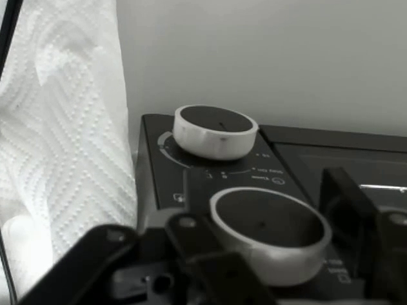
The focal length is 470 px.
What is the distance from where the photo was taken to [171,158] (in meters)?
0.226

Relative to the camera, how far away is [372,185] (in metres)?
0.248

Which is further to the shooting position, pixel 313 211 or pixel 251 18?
pixel 251 18

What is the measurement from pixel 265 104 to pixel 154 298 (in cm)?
22.1

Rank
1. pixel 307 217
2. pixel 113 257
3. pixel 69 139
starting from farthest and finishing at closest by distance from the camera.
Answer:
pixel 69 139
pixel 307 217
pixel 113 257

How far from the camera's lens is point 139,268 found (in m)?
0.115

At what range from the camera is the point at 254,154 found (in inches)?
9.63

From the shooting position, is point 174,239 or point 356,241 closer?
point 174,239

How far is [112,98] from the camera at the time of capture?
0.765 ft

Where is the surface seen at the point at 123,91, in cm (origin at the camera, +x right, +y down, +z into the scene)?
(-4.1, -3.1, 23.8)

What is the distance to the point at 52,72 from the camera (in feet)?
0.804

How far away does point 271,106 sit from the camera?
1.064ft

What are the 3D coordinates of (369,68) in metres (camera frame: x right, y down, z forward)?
(0.113, -0.057, 0.328)

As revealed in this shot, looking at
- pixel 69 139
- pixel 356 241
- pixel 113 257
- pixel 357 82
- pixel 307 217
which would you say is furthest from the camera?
pixel 357 82

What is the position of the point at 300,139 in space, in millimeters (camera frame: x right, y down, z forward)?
(56, -8, 279)

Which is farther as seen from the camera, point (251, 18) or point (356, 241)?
point (251, 18)

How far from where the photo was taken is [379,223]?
0.418ft

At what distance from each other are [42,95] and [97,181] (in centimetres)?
6.4

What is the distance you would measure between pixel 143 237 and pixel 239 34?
0.670 ft

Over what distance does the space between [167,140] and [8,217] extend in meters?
0.131

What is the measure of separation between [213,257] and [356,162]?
183 millimetres

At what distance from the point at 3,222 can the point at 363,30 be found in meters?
0.268

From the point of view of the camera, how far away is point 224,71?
30.9 cm
